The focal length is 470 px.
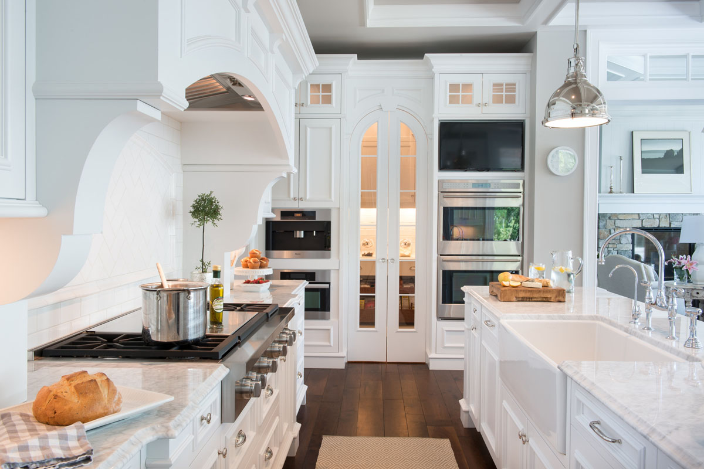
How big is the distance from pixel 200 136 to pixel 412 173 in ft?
7.31

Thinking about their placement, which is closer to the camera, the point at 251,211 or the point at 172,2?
the point at 172,2

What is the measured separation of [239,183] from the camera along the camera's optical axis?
9.07 ft

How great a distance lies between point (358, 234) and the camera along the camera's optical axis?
441cm

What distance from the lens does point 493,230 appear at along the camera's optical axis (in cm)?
423

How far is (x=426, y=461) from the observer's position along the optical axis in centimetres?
265

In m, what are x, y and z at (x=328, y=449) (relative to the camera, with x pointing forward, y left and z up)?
(2.78, 0.14, -1.26)

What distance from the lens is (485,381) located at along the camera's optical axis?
2648 millimetres

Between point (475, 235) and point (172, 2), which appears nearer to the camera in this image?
point (172, 2)

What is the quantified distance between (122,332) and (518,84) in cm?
381

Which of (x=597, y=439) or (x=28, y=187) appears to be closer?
(x=28, y=187)

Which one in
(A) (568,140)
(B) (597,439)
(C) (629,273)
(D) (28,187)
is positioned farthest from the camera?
(C) (629,273)

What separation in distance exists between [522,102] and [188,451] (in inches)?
157

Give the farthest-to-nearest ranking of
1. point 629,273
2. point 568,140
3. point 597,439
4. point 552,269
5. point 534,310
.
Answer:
point 629,273 → point 568,140 → point 552,269 → point 534,310 → point 597,439

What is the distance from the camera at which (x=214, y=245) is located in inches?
108

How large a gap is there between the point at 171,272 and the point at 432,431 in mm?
1892

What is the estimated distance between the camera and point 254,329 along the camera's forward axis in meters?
1.92

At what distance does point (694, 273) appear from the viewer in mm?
5258

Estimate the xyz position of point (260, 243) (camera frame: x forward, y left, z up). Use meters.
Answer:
(4.38, 0.84, -0.08)

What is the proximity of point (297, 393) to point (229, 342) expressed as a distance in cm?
176

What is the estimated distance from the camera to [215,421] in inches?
53.0

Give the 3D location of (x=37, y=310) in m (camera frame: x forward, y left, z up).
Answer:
(1.53, 1.01, -0.25)

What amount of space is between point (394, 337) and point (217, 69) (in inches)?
133
